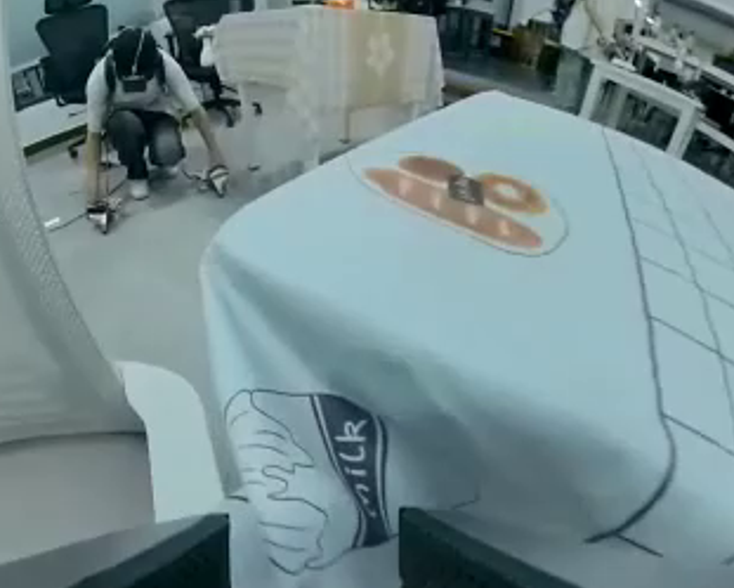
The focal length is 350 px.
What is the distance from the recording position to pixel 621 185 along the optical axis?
12.87 inches

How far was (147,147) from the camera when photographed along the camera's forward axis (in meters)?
1.48

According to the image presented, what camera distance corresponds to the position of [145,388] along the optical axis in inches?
8.60

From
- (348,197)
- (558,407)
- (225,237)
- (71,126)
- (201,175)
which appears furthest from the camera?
(71,126)

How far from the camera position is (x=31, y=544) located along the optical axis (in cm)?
21.0

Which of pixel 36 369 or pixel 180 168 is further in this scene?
pixel 180 168

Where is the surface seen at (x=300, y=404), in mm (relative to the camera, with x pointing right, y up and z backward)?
(-28, -48, -146)

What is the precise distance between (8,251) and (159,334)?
0.92m

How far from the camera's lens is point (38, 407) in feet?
0.72

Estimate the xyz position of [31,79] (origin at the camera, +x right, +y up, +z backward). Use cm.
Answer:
(-277.8, 201.7, -208.9)

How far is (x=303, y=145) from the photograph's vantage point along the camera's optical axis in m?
1.40

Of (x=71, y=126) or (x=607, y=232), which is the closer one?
(x=607, y=232)

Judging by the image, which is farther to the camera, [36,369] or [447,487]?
[36,369]

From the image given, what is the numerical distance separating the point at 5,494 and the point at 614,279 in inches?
23.33

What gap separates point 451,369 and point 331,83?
1.47 metres

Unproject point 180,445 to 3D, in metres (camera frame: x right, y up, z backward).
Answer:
(-0.117, -0.094, -0.192)

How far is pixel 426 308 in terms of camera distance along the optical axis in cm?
15.1

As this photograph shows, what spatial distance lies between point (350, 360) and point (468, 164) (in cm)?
22.6

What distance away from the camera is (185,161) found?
1.94 meters

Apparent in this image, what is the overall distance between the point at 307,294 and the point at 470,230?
0.363 feet

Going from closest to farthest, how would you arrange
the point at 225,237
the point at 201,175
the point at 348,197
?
1. the point at 225,237
2. the point at 348,197
3. the point at 201,175

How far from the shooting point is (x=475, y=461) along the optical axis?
4.98 inches

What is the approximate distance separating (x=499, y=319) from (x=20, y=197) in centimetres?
26.8
